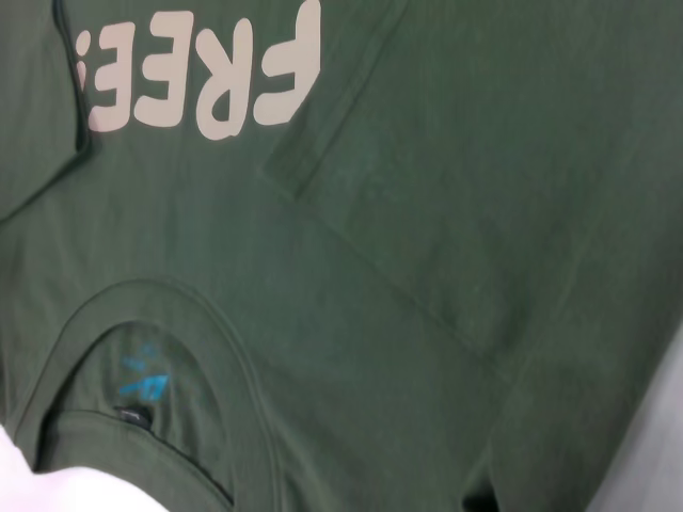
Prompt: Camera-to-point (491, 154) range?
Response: The camera is 8.1 inches from point (491, 154).

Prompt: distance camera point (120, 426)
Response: It's about 12.2 inches away.

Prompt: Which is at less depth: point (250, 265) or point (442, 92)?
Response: Should be point (442, 92).

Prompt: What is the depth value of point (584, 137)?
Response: 7.5 inches from the camera.

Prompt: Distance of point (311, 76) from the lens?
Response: I'd say 10.0 inches.

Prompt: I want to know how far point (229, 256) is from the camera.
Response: Approximately 10.8 inches.

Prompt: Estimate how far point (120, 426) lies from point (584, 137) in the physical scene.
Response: Around 9.6 inches.

